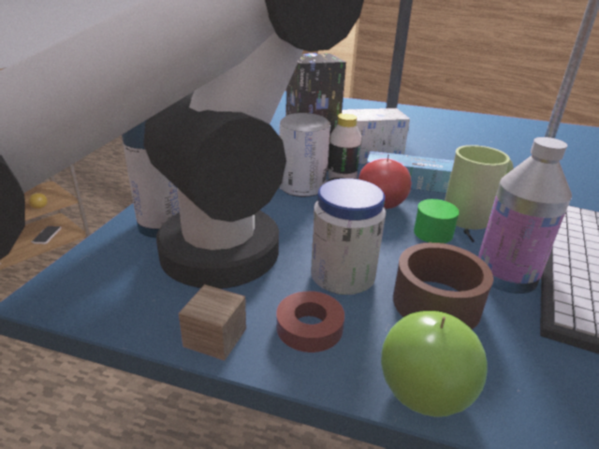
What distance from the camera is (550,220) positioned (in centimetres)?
46.0

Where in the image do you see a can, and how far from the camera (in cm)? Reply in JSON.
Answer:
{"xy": [304, 153], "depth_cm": 65.1}

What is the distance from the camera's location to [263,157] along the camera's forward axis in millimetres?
456

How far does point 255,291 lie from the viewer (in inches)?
19.57

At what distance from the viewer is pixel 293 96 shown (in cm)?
71.9

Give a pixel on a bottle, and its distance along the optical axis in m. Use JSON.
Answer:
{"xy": [344, 148], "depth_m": 0.710}

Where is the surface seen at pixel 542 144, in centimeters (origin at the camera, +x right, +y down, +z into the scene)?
(24.0, -7.9, 44.8)

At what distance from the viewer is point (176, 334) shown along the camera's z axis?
0.438 metres

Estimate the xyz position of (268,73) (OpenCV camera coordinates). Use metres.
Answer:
(-0.030, -0.146, 0.438)

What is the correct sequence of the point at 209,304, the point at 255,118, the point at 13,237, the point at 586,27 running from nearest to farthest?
the point at 13,237
the point at 209,304
the point at 255,118
the point at 586,27

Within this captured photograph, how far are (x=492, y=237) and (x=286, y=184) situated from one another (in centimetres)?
30.7

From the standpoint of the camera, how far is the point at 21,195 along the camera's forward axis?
32.0cm

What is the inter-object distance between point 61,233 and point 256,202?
79.86 inches

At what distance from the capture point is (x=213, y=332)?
396 millimetres

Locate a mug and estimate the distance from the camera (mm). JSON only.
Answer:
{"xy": [475, 183], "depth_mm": 593}

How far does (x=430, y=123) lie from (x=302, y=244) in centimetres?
59.0

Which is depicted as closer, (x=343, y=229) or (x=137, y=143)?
(x=343, y=229)

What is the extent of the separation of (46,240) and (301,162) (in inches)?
73.80

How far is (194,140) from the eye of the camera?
418 millimetres

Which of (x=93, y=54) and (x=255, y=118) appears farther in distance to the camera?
(x=255, y=118)
